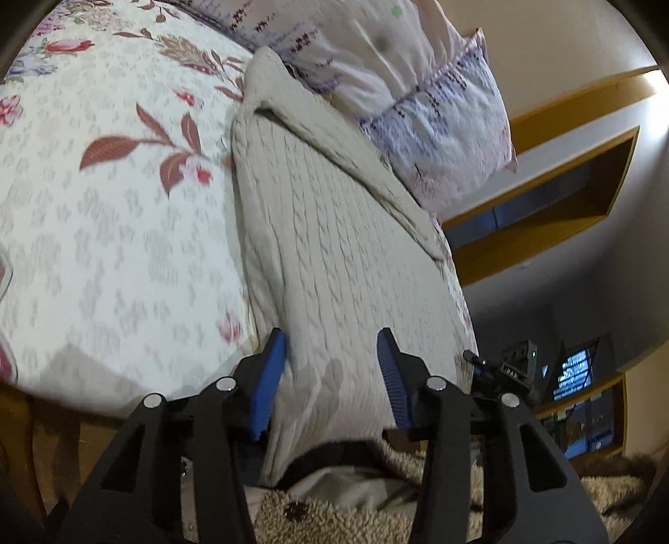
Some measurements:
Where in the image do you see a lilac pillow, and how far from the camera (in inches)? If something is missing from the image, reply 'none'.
439,112, 18.2 inches
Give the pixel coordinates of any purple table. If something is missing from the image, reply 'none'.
none
